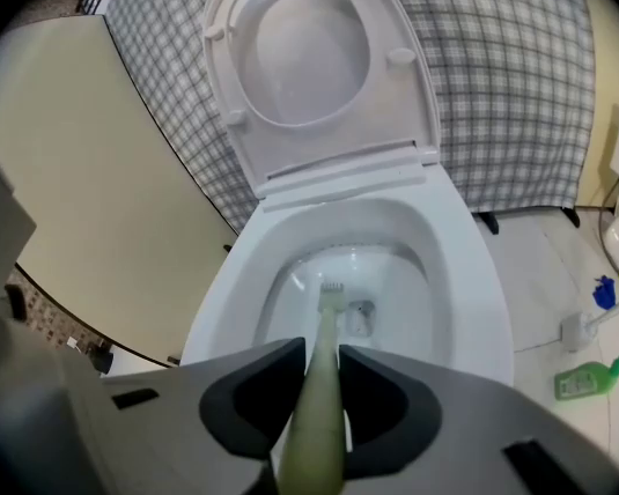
### From the camera, how far is the spot at x=214, y=182 (cm)?
84.7 cm or so.

### Determine the distance from the spot at x=396, y=205 to the spot at x=200, y=186. Answer in cm.
106.8 cm or so.

### What depth would a depth sensor at the camera report for the spot at x=201, y=267 (cm)?
Close to 89.1 cm.

### Need to know the nearer one: the spot at x=349, y=270 or the spot at x=243, y=252.
The spot at x=243, y=252 is closer.

### What is the depth value of the spot at x=396, y=205 (cm)?
About 23.1 cm from the camera.

### Which of these is closer to the viewer: the spot at x=439, y=303 or the spot at x=200, y=186?
The closer one is the spot at x=439, y=303.

### Estimate the distance that separates the spot at x=349, y=270 and the spot at x=439, y=303. Answer in cm.
Approximately 23.9 cm.

